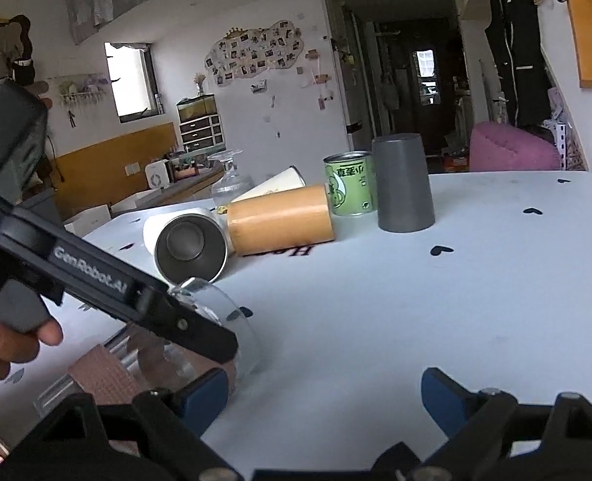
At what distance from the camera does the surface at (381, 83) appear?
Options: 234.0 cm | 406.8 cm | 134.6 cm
406.8 cm
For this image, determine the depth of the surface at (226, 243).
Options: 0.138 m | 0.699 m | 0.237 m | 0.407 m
0.407 m
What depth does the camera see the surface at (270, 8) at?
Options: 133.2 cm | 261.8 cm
261.8 cm
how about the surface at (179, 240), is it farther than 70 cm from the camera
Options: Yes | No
No
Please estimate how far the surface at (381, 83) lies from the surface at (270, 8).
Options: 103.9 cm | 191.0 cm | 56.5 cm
191.0 cm
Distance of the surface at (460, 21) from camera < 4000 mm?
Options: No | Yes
Yes
